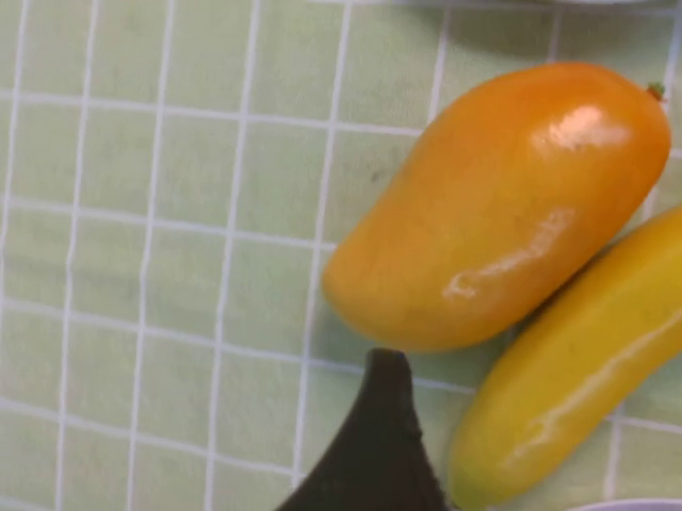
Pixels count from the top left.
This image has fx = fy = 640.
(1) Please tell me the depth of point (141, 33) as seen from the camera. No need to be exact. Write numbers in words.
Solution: Twenty-eight centimetres.
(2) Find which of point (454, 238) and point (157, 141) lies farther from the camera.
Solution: Point (157, 141).
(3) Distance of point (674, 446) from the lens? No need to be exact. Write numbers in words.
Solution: Twenty-two centimetres.
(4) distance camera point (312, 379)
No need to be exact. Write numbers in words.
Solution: Twenty-six centimetres.
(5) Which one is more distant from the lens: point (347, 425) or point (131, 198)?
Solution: Point (131, 198).
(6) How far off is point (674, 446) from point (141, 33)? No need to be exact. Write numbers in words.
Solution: Twenty-six centimetres.
